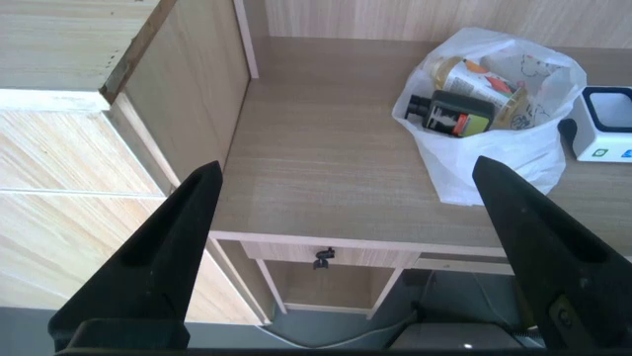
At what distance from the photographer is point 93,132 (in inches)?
10.63

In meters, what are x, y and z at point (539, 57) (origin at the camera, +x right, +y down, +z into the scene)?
(0.342, -0.193, 0.499)

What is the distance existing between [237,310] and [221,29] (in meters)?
0.62

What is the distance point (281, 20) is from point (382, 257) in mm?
501

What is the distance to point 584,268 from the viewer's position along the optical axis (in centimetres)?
7.8

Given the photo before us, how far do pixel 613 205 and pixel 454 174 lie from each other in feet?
0.81

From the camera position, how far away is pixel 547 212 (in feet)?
0.31

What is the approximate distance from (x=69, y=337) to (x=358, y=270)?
98.8 cm

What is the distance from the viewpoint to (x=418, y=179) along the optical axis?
49.1cm

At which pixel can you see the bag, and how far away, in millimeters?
(453, 168), 432 millimeters

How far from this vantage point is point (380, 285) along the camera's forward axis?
77.6cm

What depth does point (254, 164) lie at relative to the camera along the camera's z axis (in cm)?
50.9

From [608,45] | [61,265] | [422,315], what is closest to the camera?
[61,265]

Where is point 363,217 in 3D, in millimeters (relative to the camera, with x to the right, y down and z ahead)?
(67, 45, 456)

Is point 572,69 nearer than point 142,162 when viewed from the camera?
No

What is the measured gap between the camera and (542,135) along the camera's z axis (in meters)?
0.39

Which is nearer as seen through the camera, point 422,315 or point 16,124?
point 16,124

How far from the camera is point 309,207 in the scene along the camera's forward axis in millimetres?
465
